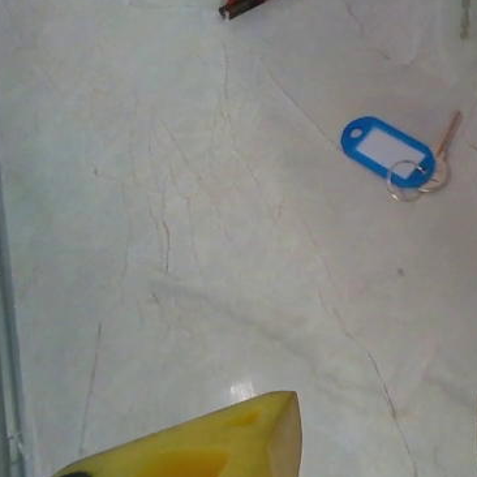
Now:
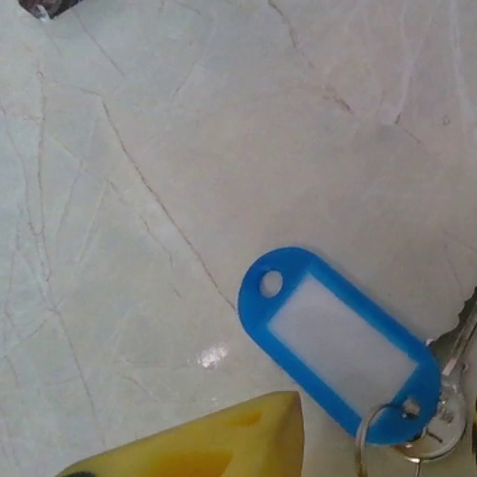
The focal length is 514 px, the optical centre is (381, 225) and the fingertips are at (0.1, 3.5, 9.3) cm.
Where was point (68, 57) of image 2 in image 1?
[240, 38]
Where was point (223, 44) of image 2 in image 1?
[324, 31]
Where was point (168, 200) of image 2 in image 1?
[297, 99]
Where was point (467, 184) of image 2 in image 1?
[443, 86]
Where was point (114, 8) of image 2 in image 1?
[265, 15]
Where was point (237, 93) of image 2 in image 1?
[332, 52]
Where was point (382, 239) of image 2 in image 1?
[406, 110]
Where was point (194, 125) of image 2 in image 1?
[310, 67]
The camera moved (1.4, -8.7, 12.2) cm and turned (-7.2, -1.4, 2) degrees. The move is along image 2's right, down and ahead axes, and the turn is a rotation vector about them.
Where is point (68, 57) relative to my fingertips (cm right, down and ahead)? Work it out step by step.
Same point in image 1: (240, 38)
Lens distortion: small
Without the rotation = (240, 38) rotated by (7.2, 1.4, -2) degrees = (238, -32)
Parallax in x = 238 - 68 = 170 px
Pixels from centre = 238 - 381 = -143 px
Depth = (focal length * move right - pixels from centre * move ahead) / parallax = (514 * 1.4 - (-143) * 12.2) / 170 = (719.6 - (-1744.6)) / 170 = 2464.2 / 170 = 14.5 cm
Right of the camera = (x - centre x) * depth / focal length = (68 - 381) * 14.5 / 514 = -8.8 cm
Down from the camera = (y - centre y) * depth / focal length = (57 - 225) * 14.5 / 514 = -4.7 cm
From the fingertips = (right, down, depth) - fingertips = (-8.8, -4.7, 14.5) - (0.1, 3.5, 9.3) = (-8.9, -8.2, 5.2) cm
If I closed now, would that point be between the fingertips? no
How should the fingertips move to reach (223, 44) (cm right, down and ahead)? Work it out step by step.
Same point in image 1: (324, 31)
Lens distortion: small
Without the rotation = (324, 31) rotated by (7.2, 1.4, -2) degrees = (325, -44)
Parallax in x = 325 - 223 = 102 px
Pixels from centre = 325 - 381 = -56 px
Depth = (focal length * move right - pixels from centre * move ahead) / parallax = (514 * 1.4 - (-56) * 12.2) / 102 = (719.6 - (-683.2)) / 102 = 1402.8 / 102 = 13.8 cm
Right of the camera = (x - centre x) * depth / focal length = (223 - 381) * 13.8 / 514 = -4.2 cm
Down from the camera = (y - centre y) * depth / focal length = (44 - 225) * 13.8 / 514 = -4.9 cm
From the fingertips = (right, down, depth) - fingertips = (-4.2, -4.9, 13.8) - (0.1, 3.5, 9.3) = (-4.3, -8.4, 4.5) cm
If I closed now, would that point be between the fingertips? no
